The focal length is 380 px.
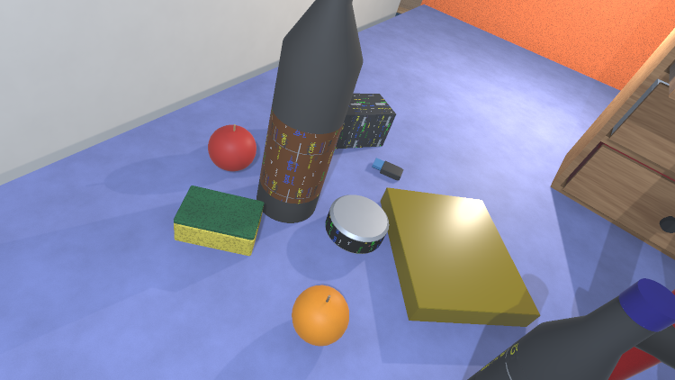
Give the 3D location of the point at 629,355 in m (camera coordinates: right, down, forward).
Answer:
(0.292, 0.165, 0.395)

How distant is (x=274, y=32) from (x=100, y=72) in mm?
456

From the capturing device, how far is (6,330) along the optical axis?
344mm

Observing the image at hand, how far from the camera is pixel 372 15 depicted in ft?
4.60

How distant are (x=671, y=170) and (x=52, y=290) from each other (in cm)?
88.1

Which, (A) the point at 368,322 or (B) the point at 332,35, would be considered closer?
(B) the point at 332,35

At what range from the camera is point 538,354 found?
0.32 meters

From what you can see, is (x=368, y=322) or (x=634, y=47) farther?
(x=634, y=47)

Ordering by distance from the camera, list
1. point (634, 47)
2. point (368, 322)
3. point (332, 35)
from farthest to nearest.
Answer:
point (634, 47), point (368, 322), point (332, 35)

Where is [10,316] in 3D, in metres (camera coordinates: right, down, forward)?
(-0.312, 0.120, 0.353)

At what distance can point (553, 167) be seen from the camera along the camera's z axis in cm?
83.1

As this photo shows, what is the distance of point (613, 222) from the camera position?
73.5 centimetres

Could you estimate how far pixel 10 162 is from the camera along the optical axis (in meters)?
0.55

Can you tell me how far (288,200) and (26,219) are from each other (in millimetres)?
302

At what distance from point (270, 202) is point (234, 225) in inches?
2.76

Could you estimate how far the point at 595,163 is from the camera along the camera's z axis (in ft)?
2.29

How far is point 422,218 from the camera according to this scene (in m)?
0.56
